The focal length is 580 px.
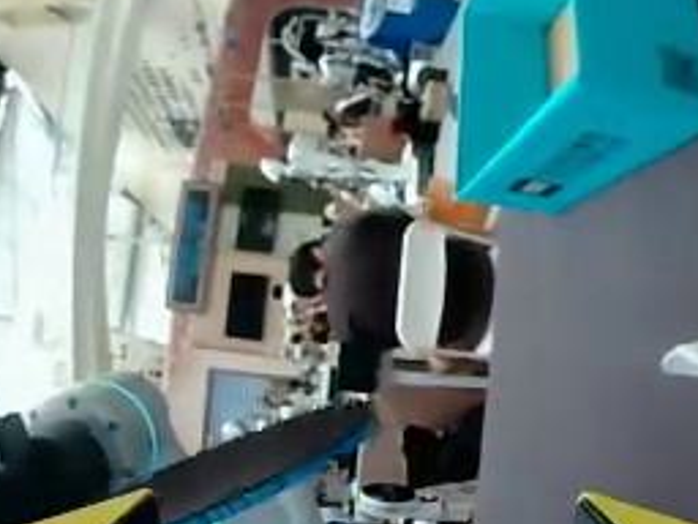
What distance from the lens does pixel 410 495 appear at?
2.195 metres

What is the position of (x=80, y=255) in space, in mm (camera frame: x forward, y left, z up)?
(7113, 3597, 126)

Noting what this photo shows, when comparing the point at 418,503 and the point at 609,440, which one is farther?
the point at 418,503

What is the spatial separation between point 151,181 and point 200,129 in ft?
3.882

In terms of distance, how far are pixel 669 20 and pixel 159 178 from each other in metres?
7.920

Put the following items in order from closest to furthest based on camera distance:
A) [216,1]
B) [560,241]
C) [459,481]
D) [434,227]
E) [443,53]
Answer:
[560,241] → [434,227] → [459,481] → [443,53] → [216,1]

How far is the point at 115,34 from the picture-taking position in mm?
6505

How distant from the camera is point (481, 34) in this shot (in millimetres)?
788

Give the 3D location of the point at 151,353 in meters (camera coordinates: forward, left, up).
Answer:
(7.647, 2.776, -1.254)

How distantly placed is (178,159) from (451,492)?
21.463 ft

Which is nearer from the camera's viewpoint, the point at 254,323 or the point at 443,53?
the point at 443,53

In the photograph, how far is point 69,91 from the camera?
6.582 m

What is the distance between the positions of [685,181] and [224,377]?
699.9cm

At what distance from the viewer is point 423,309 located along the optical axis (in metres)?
1.791

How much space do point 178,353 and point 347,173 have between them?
3617 mm

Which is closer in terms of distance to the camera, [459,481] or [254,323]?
[459,481]

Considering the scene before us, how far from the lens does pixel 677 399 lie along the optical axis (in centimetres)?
42.4

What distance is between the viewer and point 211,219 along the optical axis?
714.8 cm

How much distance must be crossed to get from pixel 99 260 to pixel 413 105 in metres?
4.799

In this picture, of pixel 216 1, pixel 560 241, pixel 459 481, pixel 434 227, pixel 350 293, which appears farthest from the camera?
pixel 216 1

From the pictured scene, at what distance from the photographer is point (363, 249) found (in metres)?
2.029

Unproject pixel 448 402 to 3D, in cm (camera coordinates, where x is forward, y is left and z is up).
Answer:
(249.4, -44.5, -62.8)

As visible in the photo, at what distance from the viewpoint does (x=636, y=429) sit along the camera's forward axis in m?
0.482
